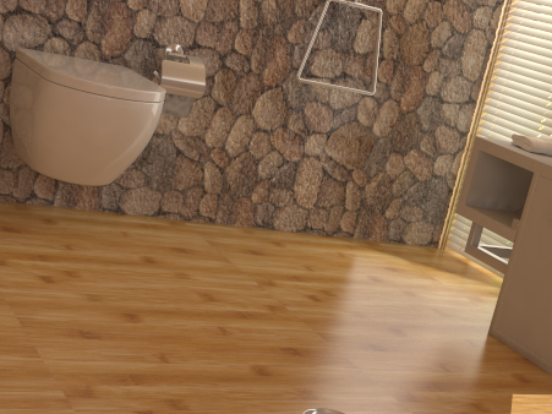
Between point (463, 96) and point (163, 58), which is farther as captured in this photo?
point (463, 96)

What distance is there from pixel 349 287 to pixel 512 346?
582 mm

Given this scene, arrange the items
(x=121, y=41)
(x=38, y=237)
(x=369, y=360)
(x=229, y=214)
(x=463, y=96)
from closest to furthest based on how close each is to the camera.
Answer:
(x=369, y=360), (x=38, y=237), (x=121, y=41), (x=229, y=214), (x=463, y=96)

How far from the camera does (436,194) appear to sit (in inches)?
172

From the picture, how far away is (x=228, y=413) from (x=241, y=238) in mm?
1573

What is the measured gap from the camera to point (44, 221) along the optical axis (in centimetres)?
352

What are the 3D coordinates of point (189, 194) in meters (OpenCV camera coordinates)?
(-0.31, -0.04, 3.89)

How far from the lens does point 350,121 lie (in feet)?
13.4

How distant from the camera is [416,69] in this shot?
163 inches

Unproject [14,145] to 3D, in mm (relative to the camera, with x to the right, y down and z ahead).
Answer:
(-842, -198, 3577)

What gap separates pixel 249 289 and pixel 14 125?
36.3 inches

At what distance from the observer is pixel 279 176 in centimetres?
403

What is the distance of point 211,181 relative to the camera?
12.8 ft

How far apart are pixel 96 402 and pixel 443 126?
2382mm

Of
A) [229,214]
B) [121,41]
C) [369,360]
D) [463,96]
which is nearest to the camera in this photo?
[369,360]

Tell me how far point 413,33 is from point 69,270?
5.60 feet

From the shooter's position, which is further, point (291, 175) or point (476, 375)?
point (291, 175)

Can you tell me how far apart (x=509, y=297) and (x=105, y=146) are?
51.4 inches

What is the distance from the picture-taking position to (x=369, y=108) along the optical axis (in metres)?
4.11

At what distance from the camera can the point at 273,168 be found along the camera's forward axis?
158 inches

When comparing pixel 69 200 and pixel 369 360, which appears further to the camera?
pixel 69 200

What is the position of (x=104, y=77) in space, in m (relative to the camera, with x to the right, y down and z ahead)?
(-0.50, -0.38, 3.26)

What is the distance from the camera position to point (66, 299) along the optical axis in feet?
9.31
